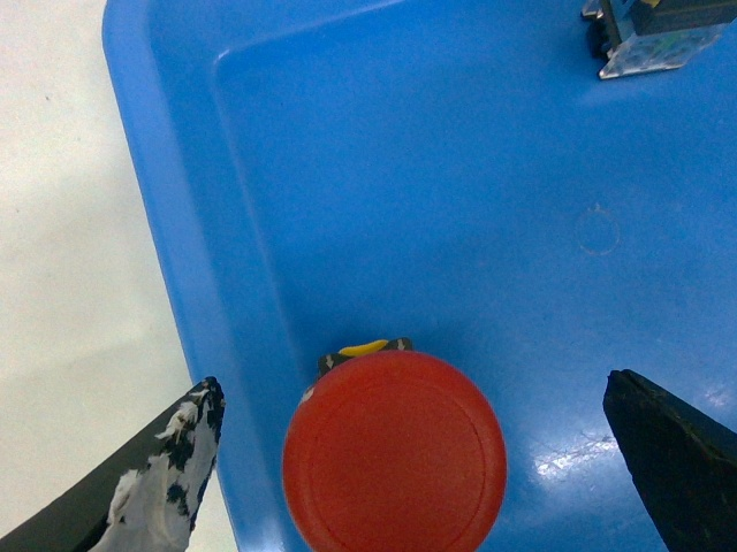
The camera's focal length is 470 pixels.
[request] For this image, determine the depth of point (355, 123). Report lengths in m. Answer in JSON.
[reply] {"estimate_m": 0.163}
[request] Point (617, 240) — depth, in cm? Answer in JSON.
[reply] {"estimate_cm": 16.0}
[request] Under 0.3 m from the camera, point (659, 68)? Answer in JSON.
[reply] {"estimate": true}
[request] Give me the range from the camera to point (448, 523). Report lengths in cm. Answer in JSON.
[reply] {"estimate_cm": 7.6}
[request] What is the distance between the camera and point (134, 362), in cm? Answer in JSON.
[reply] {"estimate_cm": 15.2}
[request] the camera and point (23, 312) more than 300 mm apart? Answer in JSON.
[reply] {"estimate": false}
